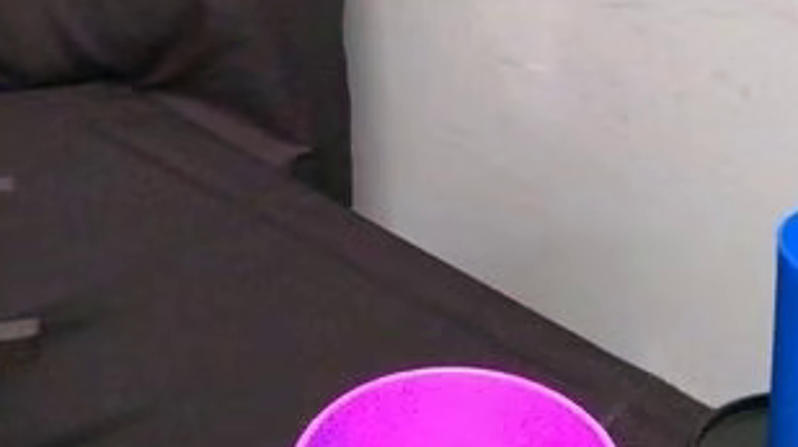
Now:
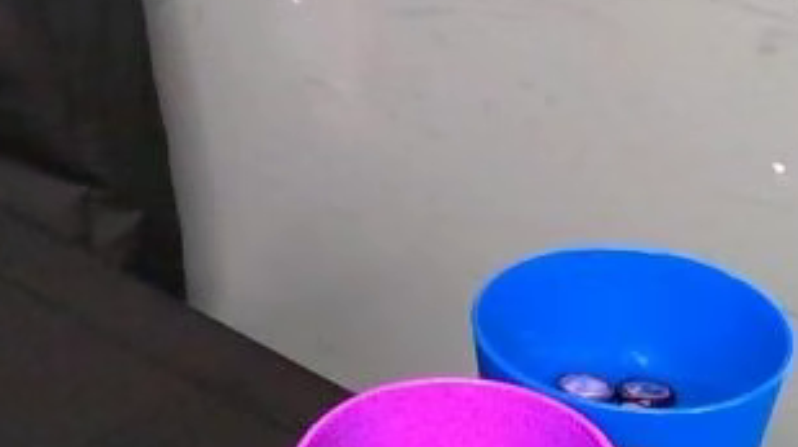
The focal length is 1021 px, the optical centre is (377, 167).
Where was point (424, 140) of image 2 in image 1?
[613, 123]
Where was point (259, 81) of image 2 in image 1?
[454, 58]
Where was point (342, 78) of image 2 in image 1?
[537, 61]
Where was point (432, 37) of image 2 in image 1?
[631, 28]
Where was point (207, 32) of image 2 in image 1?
[408, 10]
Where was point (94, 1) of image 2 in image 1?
out of view
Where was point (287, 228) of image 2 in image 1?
[467, 196]
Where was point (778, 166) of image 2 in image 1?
out of view
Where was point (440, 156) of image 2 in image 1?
[626, 138]
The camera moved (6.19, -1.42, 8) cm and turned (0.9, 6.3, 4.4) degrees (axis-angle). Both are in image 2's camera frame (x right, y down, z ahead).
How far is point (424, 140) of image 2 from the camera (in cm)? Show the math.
Same point in image 1: (613, 123)
Lens distortion: small
With the camera's turn undone = (613, 123) rotated by (-0.9, -6.3, -4.4) degrees = (494, 126)
Parallax in x = 494 − 424 = 70 px
Pixels from centre = 494 − 377 = 117 px
Depth = (focal length × move right − pixels from centre × move ahead) / parallax = (1021 × 6.19 − 117 × 8) / 70 = (6319.99 − 936) / 70 = 5383.99 / 70 = 76.9 cm
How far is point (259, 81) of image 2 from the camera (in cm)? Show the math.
Same point in image 1: (454, 58)
Lens distortion: small
With the camera's turn undone = (454, 58) rotated by (-0.9, -6.3, -4.4) degrees = (334, 73)
Parallax in x = 334 − 259 = 75 px
Pixels from centre = 334 − 377 = -43 px
Depth = (focal length × move right − pixels from centre × move ahead) / parallax = (1021 × 6.19 − (-43) × 8) / 75 = (6319.99 − (-344)) / 75 = 6663.99 / 75 = 88.9 cm
